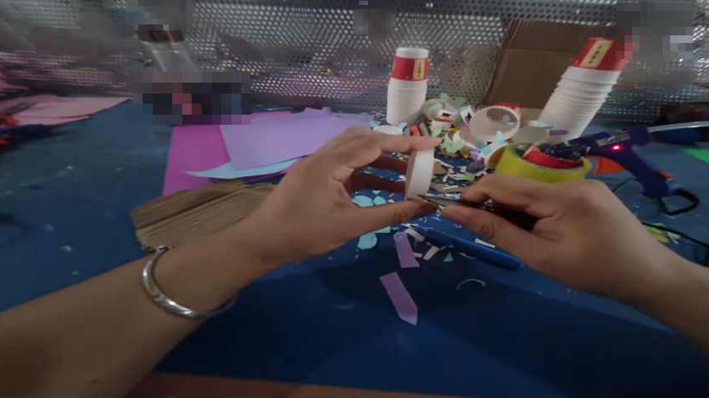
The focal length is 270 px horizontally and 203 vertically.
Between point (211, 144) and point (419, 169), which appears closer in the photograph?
point (419, 169)

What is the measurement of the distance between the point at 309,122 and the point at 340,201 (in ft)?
1.28

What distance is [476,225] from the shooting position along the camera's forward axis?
0.520 feet

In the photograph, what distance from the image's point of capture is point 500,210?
0.17 metres

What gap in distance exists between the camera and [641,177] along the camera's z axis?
0.790 feet

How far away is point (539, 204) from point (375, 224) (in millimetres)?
97

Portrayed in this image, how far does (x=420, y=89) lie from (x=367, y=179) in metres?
0.34

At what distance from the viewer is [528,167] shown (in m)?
0.28

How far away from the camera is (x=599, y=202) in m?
0.12

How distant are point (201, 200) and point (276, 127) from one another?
0.801 ft

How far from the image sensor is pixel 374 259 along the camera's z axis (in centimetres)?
25.4

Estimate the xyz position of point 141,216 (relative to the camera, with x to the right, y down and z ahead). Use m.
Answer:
(-0.211, 0.021, 0.306)

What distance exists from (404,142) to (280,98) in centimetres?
55.9

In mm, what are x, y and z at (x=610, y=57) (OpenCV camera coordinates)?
(336, -245, 281)

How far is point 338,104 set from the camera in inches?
23.25

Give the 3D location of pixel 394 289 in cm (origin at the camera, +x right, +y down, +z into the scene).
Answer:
(3.4, 9.8, 23.0)

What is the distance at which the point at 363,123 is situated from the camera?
0.49m

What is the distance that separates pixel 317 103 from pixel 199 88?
8.74 inches

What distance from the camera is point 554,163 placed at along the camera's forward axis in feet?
0.89

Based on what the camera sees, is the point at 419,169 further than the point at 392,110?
No
